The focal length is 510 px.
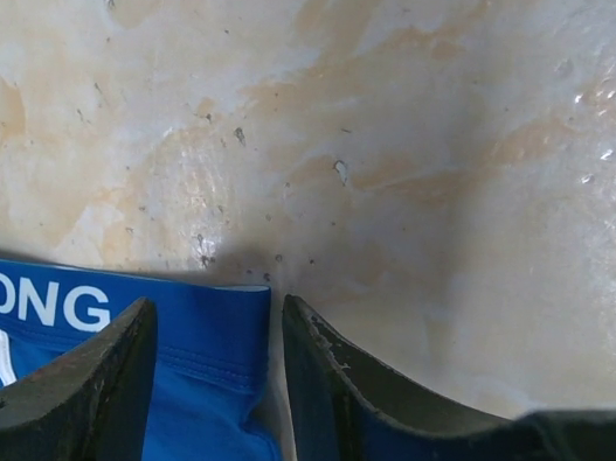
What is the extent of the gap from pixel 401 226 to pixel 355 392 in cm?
6.2

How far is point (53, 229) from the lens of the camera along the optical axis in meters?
0.174

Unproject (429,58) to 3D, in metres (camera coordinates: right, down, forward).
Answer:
(0.027, -0.039, 0.121)

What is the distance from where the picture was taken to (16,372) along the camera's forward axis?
0.194 meters

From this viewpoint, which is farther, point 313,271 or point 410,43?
point 313,271

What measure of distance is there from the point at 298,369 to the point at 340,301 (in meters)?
0.032

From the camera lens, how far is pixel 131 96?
0.484 feet

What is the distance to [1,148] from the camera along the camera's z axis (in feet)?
0.558

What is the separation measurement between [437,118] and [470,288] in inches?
1.71

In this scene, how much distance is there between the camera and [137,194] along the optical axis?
0.157 m

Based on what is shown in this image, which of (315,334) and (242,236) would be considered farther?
(242,236)

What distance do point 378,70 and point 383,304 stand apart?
6.1 centimetres

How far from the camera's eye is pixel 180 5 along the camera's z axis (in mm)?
135

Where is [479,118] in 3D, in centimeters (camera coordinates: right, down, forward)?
(3.9, -2.6, 12.2)

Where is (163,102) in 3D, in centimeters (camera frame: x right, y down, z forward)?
(-4.3, -3.8, 14.5)

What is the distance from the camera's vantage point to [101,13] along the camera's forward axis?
0.467ft

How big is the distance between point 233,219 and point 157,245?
3.1 centimetres

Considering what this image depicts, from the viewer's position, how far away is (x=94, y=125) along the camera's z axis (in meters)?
0.155

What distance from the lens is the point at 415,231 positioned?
134 millimetres

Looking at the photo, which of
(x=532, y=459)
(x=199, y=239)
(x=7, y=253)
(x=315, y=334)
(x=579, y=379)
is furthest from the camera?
(x=7, y=253)

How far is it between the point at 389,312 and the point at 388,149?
1.75 inches

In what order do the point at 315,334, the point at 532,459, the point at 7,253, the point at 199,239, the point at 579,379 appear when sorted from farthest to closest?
the point at 7,253 > the point at 199,239 > the point at 579,379 > the point at 315,334 > the point at 532,459

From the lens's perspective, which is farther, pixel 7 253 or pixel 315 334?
pixel 7 253
